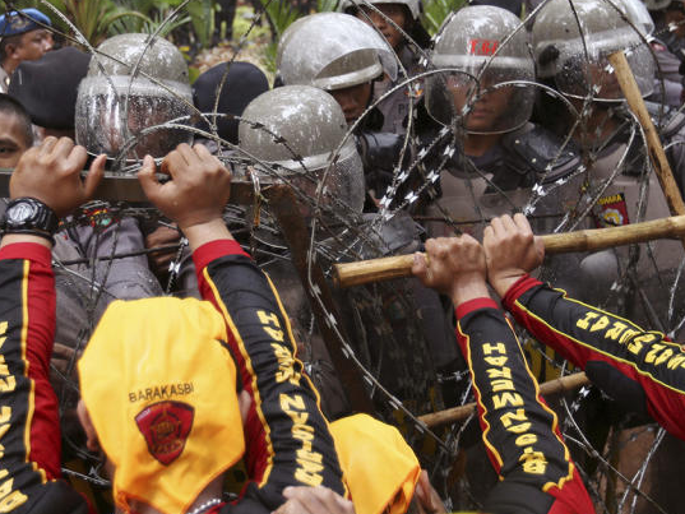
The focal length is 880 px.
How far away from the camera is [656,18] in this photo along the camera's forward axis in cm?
642

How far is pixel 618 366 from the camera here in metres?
1.92

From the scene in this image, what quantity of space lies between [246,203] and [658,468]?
6.84 ft

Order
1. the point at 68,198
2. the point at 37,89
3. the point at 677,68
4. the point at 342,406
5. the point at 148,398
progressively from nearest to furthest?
the point at 148,398 → the point at 68,198 → the point at 342,406 → the point at 37,89 → the point at 677,68

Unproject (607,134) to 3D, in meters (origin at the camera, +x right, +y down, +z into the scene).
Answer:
(0.99, -0.46, 3.29)

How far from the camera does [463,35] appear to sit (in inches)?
132

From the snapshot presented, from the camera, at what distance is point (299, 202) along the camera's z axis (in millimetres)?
2229

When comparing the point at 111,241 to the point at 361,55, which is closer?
the point at 111,241

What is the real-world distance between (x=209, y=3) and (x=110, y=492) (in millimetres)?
11424

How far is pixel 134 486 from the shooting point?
154 cm

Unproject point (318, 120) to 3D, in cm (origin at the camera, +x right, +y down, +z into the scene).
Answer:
(-7, -41, 267)

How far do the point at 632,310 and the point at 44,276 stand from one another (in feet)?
6.83

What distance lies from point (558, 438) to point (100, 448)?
3.05ft

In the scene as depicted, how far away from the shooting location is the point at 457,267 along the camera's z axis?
6.85 feet

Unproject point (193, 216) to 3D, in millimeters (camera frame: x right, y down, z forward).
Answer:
(-340, -93, 2008)

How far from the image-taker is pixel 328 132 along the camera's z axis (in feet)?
8.76

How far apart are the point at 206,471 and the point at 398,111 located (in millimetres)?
2604

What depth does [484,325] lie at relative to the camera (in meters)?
1.98

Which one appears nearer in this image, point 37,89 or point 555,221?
point 555,221

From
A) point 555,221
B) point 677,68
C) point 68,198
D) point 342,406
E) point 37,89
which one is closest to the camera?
point 68,198

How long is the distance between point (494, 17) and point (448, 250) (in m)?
1.61

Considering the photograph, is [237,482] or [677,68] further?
[677,68]

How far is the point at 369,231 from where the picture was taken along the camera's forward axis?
2433 millimetres
